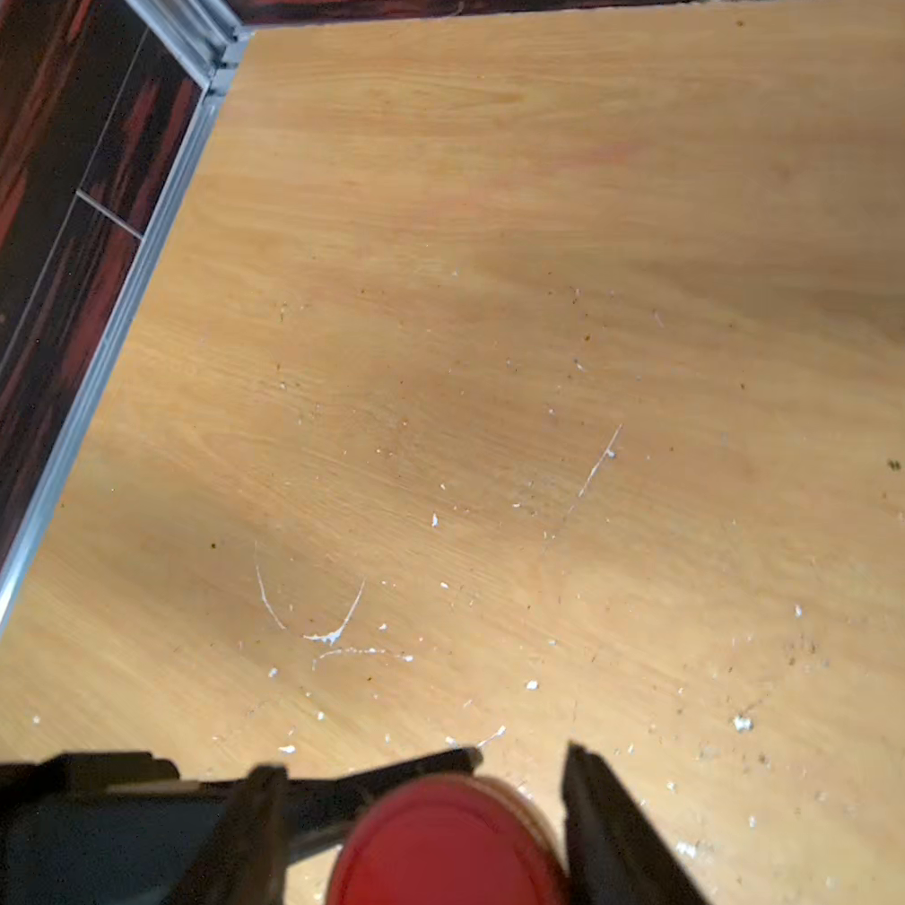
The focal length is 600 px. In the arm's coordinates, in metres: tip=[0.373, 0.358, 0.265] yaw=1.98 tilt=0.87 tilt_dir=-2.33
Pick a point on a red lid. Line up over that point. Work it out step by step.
Red lid: at (446, 886)
Going straight down, the gripper lands at: (413, 791)
Gap right in the image ≈ 0.011 m
Gap up in the image ≈ -0.007 m
Image right, in the arm's axes = (cos(yaw), sin(yaw)) = (cos(1.98), sin(1.98)) = (-0.398, 0.917)
Image up, in the arm's axes = (-sin(yaw), cos(yaw)) = (-0.917, -0.398)
Move = gap right × image right + gap up × image up = 0.011 × (-0.398, 0.917) + (-0.007) × (-0.917, -0.398) = (0.002, 0.013) m
Goal = tip + move = (0.373, 0.358) + (0.002, 0.013) = (0.375, 0.371) m
Length of the move = √(0.002² + 0.013²) = 0.013 m
Already lined up (within 0.02 m)? 0.013 < 0.02, so yes
